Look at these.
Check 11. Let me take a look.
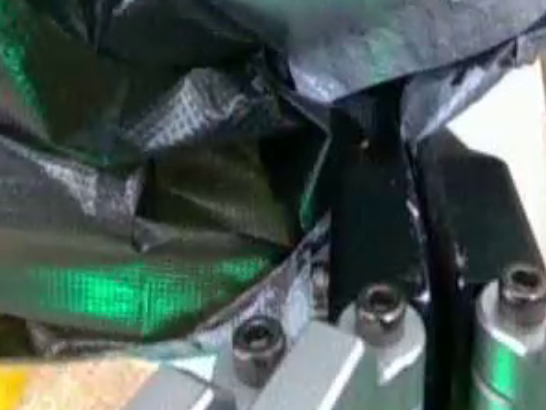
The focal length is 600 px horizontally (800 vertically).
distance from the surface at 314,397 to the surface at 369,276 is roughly three centimetres
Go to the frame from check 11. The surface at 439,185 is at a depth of eleven centimetres.
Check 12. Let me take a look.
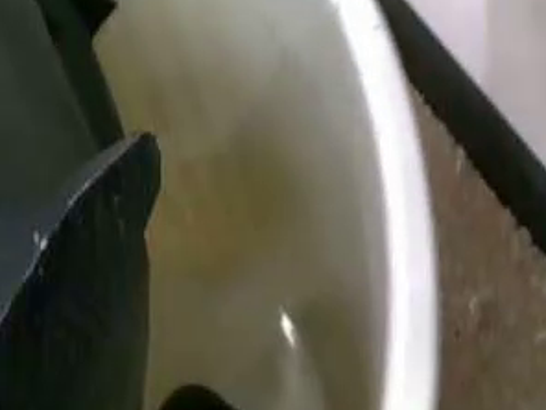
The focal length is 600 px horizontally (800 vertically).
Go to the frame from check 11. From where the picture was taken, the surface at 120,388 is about forty-four centimetres away.
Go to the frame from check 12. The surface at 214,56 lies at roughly twenty-four centimetres from the camera.
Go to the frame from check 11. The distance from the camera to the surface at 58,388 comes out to forty-eight centimetres.
